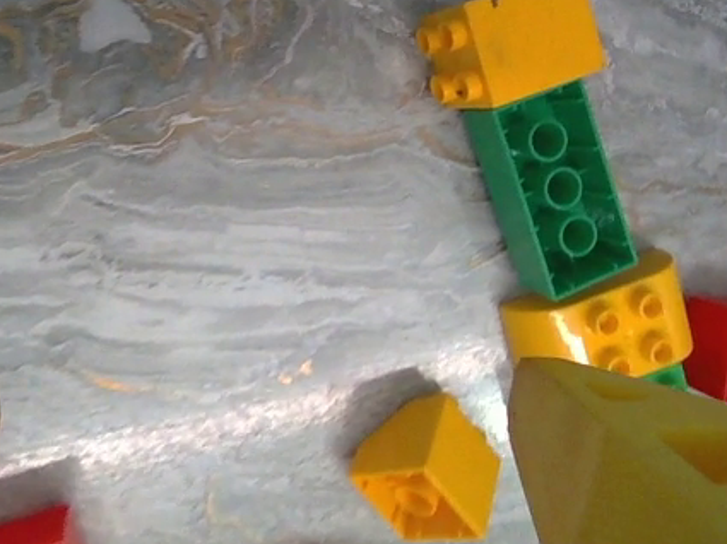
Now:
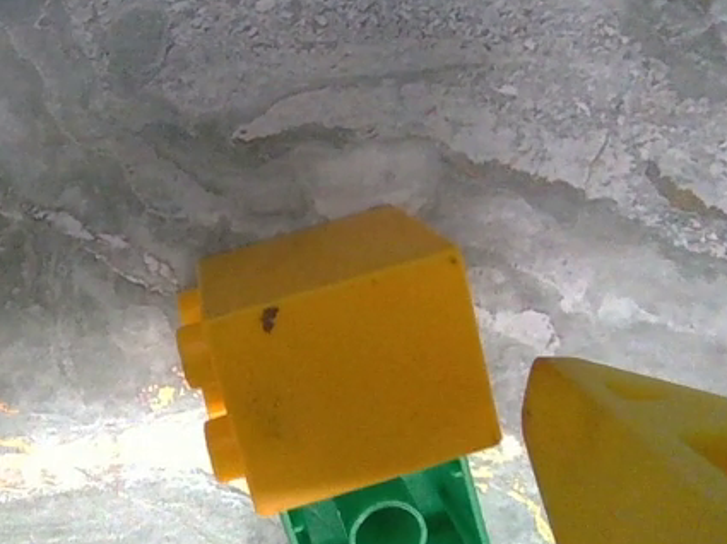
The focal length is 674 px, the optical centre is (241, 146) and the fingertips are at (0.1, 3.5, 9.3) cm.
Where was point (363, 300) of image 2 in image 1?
out of view
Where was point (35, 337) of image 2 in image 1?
[333, 65]
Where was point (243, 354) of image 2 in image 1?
[484, 19]
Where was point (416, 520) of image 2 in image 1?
[560, 129]
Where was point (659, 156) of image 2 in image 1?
out of view
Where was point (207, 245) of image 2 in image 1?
[423, 9]
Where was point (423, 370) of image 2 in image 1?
[566, 28]
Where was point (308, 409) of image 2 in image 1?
[515, 47]
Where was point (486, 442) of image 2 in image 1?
[597, 66]
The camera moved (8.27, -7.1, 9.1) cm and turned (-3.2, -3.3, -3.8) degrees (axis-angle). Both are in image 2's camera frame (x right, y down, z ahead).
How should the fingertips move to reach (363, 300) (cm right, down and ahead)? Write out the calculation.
In image 1: out of view, so can't triangulate
Estimated depth ~ 9.5 cm
Right of the camera = (x - centre x) * depth / focal length = (363 - 241) * 9.5 / 674 = 1.7 cm
Down from the camera = (y - centre y) * depth / focal length = (300 - 146) * 9.5 / 674 = 2.2 cm
From the fingertips = (right, down, depth) - fingertips = (1.7, 2.2, 9.5) - (0.1, 3.5, 9.3) = (1.6, -1.3, 0.2) cm
Between the fingers? maybe
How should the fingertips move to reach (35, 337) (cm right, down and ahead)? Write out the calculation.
In image 1: (333, 65)
Lens distortion: small
With the camera's turn undone = (333, 65) rotated by (3.2, 3.3, 3.8) degrees = (380, 33)
Disparity in x = 380 - 35 = 345 px
Pixels from centre = 380 - 241 = 139 px
Depth = (focal length * move right - pixels from centre * move ahead) / disparity = (674 * 8.27 - 139 * 9.1) / 345 = (5573.98 - 1264.9) / 345 = 4309.08 / 345 = 12.5 cm
Right of the camera = (x - centre x) * depth / focal length = (35 - 241) * 12.5 / 674 = -3.8 cm
Down from the camera = (y - centre y) * depth / focal length = (337 - 146) * 12.5 / 674 = 3.5 cm
From the fingertips = (right, down, depth) - fingertips = (-3.8, 3.5, 12.5) - (0.1, 3.5, 9.3) = (-3.9, 0.0, 3.2) cm
Between the fingers? no
